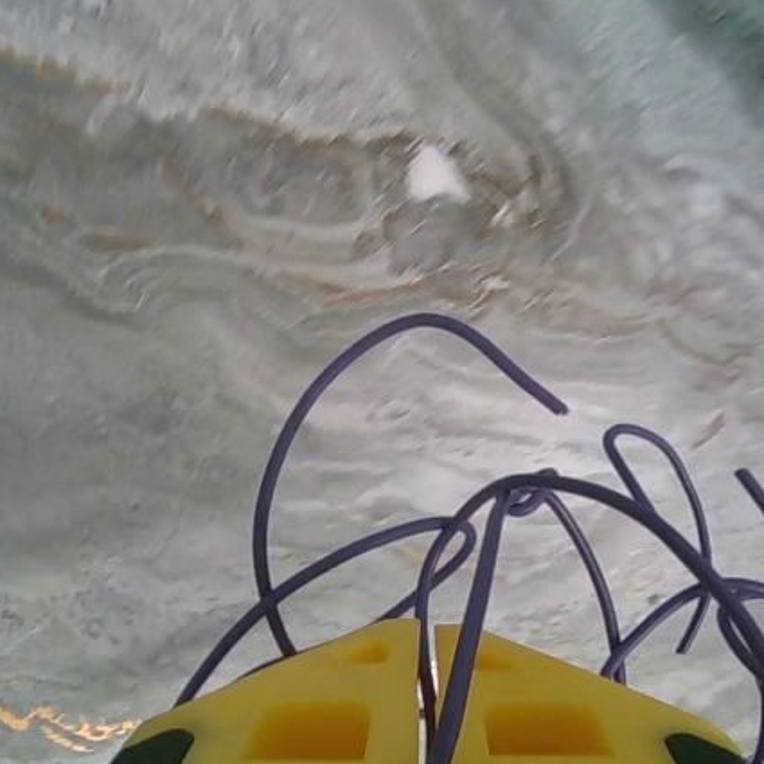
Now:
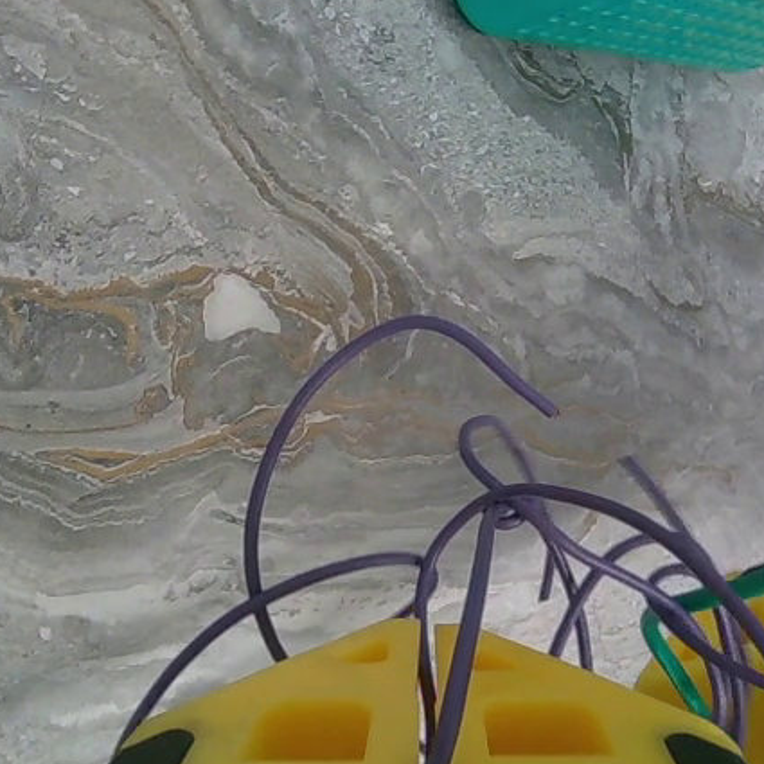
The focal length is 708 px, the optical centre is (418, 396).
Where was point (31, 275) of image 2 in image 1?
[278, 119]
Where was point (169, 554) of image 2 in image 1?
[373, 381]
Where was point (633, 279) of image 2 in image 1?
out of view
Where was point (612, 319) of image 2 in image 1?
[746, 239]
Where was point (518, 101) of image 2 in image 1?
[674, 21]
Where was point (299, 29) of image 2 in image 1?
out of view
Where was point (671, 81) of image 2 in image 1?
out of view
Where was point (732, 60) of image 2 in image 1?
out of view
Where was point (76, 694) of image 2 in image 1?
[296, 487]
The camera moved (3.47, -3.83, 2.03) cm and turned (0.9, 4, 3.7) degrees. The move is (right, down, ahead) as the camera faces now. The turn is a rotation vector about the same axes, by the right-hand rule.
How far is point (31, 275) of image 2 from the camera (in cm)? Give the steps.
Match in image 1: (278, 119)
Lens distortion: small
Corrected for the turn = (278, 119) rotated by (-0.9, -4, -3.7) degrees = (209, 138)
Disparity in x = 209 - 31 = 178 px
Pixels from centre = 209 - 418 = -209 px
Depth = (focal length * move right - pixels from centre * move ahead) / disparity = (708 * 3.47 - (-209) * 2.03) / 178 = (2456.76 - (-424.27)) / 178 = 2881.03 / 178 = 16.2 cm
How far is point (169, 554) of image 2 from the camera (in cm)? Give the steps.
Match in image 1: (373, 381)
Lens distortion: small
Corrected for the turn = (373, 381) rotated by (-0.9, -4, -3.7) degrees = (323, 397)
Disparity in y = 397 - 554 = -157 px
Pixels from centre = 397 - 396 = 1 px
Depth = (focal length * move down - pixels from centre * move ahead) / disparity = (708 * (-3.83) - 1 * 2.03) / (-157) = (-2711.64 - 2.03) / (-157) = -2713.67 / (-157) = 17.3 cm
